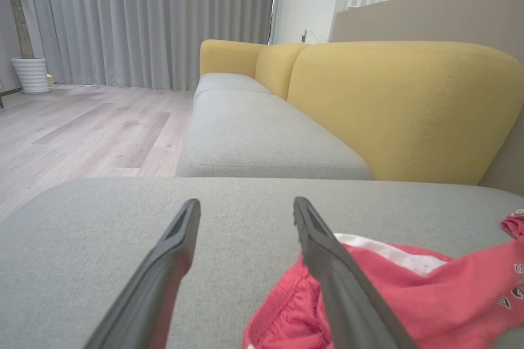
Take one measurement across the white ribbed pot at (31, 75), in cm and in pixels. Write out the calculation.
True size: about 30.0 cm
Edge pixels: (18, 77), (46, 73)
Size in the image = sqrt((46 - 18)^2 + (77 - 73)^2) = 28 px
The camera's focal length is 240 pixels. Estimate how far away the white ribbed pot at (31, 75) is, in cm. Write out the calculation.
Distance = focal length * true size / size in the image = 240 * 30.0 / 28 = 257.1 cm
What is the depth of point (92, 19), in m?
2.97
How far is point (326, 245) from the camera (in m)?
0.08
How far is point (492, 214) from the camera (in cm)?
41.0
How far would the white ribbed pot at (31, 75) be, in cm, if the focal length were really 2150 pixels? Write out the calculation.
Distance = focal length * true size / size in the image = 2150 * 30.0 / 28 = 2303.6 cm
